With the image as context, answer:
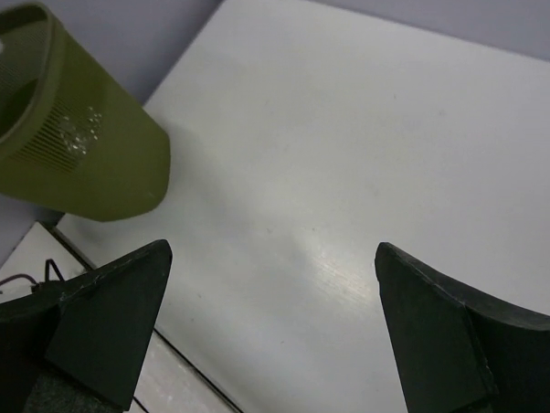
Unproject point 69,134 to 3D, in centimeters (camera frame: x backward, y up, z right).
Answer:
(-48.6, 9.7, -27.7)

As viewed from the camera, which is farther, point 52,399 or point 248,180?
point 248,180

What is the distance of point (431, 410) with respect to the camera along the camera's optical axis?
0.088 metres

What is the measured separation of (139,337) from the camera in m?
0.124

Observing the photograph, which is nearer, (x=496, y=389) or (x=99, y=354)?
(x=496, y=389)

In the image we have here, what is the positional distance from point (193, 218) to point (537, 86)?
0.598 meters

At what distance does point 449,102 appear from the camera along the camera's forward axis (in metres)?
0.563

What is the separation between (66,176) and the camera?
0.522 m

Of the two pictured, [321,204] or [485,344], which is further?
[321,204]

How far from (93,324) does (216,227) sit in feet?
1.787

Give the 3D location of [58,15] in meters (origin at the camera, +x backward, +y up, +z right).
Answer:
(-0.638, 0.339, -0.385)

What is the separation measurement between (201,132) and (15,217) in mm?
423

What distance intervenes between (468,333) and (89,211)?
68.1 centimetres

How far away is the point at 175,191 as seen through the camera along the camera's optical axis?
2.277 ft

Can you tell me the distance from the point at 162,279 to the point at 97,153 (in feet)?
1.506

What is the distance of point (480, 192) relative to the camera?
50.5 centimetres

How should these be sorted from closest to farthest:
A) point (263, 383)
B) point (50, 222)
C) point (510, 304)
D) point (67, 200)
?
point (510, 304)
point (263, 383)
point (67, 200)
point (50, 222)

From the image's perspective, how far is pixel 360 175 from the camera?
1.893ft

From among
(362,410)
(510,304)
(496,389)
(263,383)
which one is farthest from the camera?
(263,383)

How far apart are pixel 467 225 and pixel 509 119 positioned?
177mm

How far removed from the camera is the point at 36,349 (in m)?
0.076

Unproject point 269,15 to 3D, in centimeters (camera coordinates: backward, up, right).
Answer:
(-76.4, 41.0, -1.3)

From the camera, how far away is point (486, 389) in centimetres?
6.2
